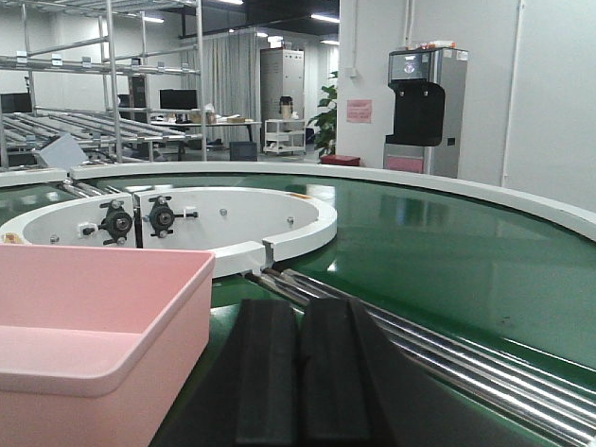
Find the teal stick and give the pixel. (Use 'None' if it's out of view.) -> None
